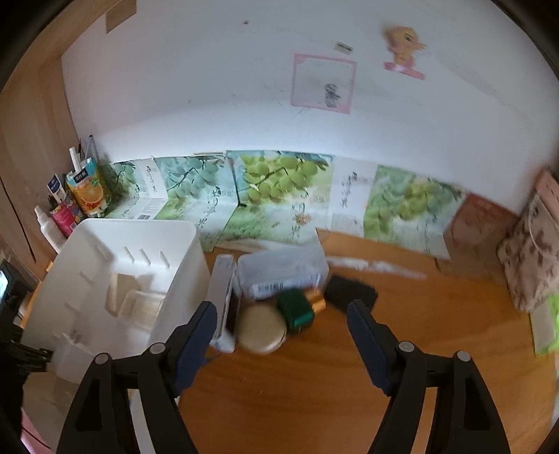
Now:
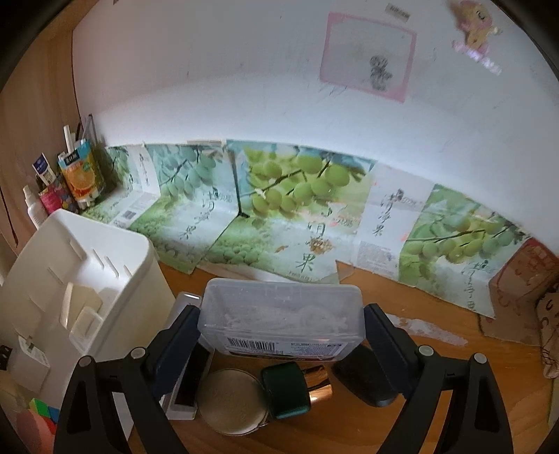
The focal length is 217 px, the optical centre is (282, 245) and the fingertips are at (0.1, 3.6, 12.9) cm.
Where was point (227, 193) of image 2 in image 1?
[228, 190]
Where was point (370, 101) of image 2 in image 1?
[326, 115]
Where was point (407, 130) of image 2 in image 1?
[354, 131]
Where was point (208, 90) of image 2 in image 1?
[208, 114]
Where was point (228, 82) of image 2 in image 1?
[224, 108]
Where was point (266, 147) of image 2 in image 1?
[256, 153]
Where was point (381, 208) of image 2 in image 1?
[343, 187]
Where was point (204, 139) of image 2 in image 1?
[208, 151]
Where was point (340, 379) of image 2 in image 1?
[331, 303]
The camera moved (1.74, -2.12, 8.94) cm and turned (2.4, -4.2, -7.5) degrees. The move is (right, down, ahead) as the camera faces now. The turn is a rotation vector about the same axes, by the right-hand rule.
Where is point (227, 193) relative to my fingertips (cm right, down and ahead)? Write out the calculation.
In image 1: (228, 190)
Lens distortion: small
Without the rotation = (228, 190) rotated by (-2.4, 4.2, 7.5) degrees = (252, 195)
Shift in x = 252 - 227 = 25 px
Pixels from centre = 252 - 282 = -30 px
Depth = (focal length · move right - pixels from centre · move ahead) / shift = (217 · 1.74 - (-30) · 8.94) / 25 = (377.58 - (-268.2)) / 25 = 645.78 / 25 = 25.8 cm
Right of the camera ≈ -6.9 cm
Down from the camera ≈ -6.5 cm
From the fingertips = (right, down, depth) - fingertips = (-6.9, -6.5, 25.8) - (0.1, 3.6, 12.9) = (-7.0, -10.1, 12.9) cm
Would the fingertips close on that exact spot? no
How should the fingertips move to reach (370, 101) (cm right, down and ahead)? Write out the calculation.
In image 1: (326, 115)
Lens distortion: too large to triangulate
Depth ≈ 13.9 cm
Right of the camera ≈ 7.2 cm
Down from the camera ≈ -12.0 cm
From the fingertips = (right, down, depth) - fingertips = (7.2, -12.0, 13.9) - (0.1, 3.6, 12.9) = (7.1, -15.6, 1.0) cm
Would the fingertips close on that exact spot? no
